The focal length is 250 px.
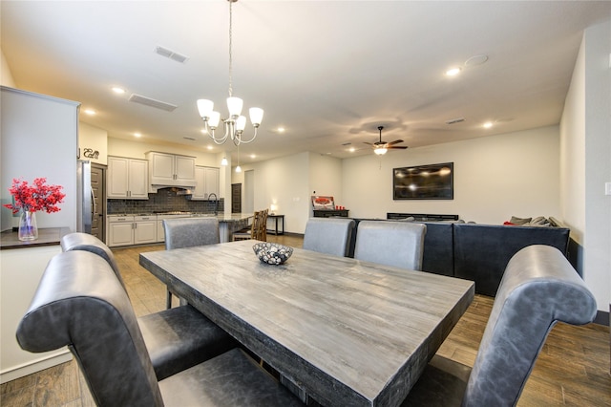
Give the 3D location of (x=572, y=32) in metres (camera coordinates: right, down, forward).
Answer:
(2.56, -1.64, 2.38)

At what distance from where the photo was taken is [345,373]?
58 cm

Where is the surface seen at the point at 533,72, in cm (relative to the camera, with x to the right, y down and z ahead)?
(282, -162, 307)

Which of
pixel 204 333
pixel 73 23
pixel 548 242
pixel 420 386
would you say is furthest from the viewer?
pixel 548 242

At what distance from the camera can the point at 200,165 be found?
24.0 ft

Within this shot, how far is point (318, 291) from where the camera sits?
1103 mm

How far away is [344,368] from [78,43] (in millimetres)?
3671

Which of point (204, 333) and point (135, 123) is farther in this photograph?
point (135, 123)

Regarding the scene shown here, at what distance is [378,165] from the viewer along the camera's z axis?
25.6 ft

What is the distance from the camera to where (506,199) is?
18.7 feet

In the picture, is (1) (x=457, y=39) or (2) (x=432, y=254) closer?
(1) (x=457, y=39)

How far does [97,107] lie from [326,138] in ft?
14.4

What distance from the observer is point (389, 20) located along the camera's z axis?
87.0 inches

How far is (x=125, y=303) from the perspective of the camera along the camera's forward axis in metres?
0.55

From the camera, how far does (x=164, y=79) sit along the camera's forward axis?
10.6 ft

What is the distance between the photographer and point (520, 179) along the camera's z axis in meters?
5.53

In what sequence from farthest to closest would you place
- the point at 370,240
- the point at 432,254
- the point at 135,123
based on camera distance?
the point at 135,123 → the point at 432,254 → the point at 370,240

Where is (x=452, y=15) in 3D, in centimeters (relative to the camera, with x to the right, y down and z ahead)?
(127, -162, 215)

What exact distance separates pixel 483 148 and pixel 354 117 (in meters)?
3.70

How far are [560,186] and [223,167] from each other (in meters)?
7.89

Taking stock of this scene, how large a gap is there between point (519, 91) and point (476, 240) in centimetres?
235

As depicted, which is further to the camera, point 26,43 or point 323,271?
point 26,43

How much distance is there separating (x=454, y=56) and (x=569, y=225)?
2755mm
